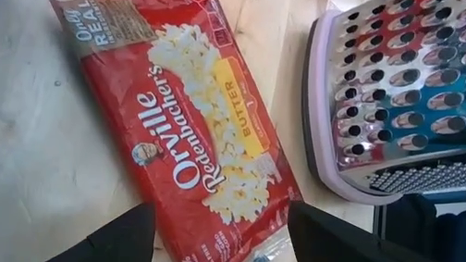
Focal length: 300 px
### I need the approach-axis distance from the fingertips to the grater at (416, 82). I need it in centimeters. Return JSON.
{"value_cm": 7.8}

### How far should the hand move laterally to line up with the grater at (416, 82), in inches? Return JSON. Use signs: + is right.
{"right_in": 4.5}

